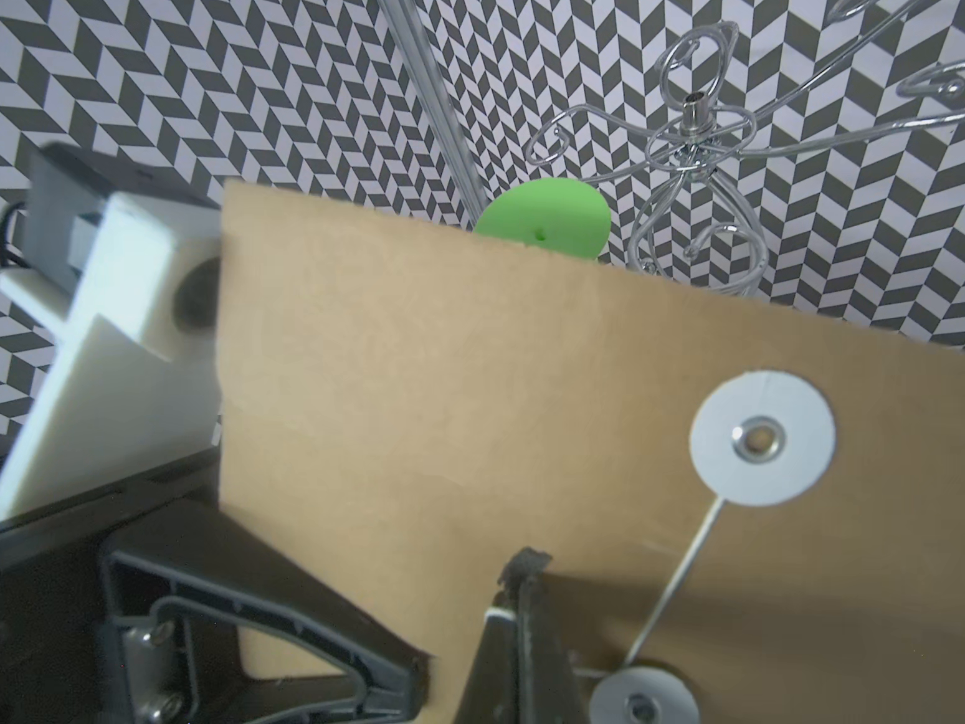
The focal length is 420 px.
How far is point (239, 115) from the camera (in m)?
0.468
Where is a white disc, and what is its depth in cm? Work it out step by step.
Location: (764, 429)
Edges: (762, 371), (762, 505)
Size in pixels = 505 - 371 = 134 px
True size ≈ 2.4 cm
Distance from the camera = focal length · true size / size in pixels = 420 · 2.4 / 134 = 7.5 cm
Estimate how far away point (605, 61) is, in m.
0.447
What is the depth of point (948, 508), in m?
0.072
